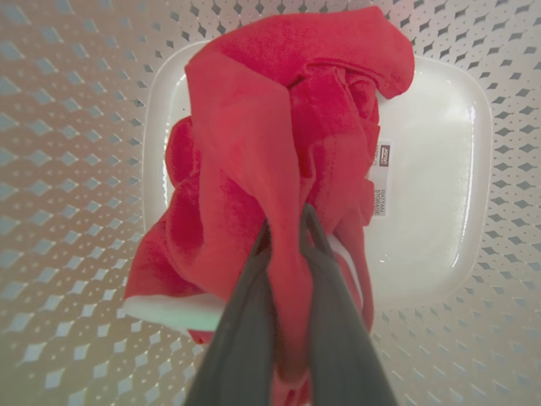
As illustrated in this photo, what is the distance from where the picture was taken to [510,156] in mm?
181

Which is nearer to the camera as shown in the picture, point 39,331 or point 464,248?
point 39,331

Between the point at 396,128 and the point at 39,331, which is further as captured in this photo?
the point at 396,128

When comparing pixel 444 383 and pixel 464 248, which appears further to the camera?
pixel 464 248

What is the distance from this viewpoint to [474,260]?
0.665ft

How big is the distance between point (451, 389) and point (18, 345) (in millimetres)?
213

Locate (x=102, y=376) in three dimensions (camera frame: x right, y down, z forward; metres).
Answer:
(-0.085, 0.087, 0.147)

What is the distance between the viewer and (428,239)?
0.723 feet

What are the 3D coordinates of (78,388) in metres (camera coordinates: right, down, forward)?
(-0.091, 0.088, 0.138)

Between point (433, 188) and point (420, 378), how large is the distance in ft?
0.457

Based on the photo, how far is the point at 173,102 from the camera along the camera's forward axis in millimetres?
217

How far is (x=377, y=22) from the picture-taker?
0.492ft

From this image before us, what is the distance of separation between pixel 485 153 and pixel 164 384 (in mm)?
267

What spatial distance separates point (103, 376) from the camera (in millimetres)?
148

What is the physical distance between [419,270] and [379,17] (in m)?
0.188

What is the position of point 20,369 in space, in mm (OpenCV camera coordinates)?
(-106, 71, 124)

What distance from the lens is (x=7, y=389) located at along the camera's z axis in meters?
0.117

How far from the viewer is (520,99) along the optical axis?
0.536 feet

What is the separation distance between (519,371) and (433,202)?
0.407 ft

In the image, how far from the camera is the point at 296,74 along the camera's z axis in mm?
151
